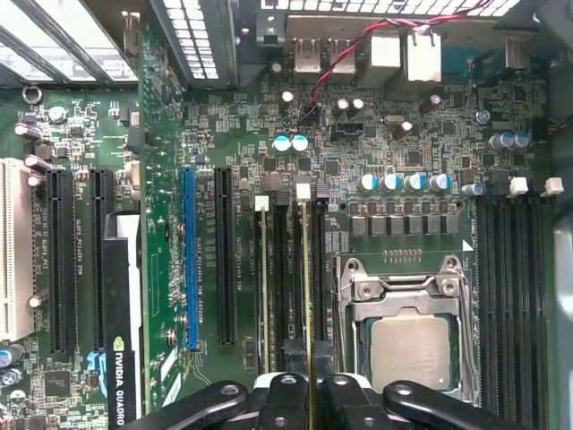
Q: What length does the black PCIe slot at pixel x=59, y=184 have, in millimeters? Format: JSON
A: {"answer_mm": 88}
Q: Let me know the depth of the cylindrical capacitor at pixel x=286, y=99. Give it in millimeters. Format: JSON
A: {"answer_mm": 178}
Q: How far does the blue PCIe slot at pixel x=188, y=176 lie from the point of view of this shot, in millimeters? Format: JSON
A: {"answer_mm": 176}
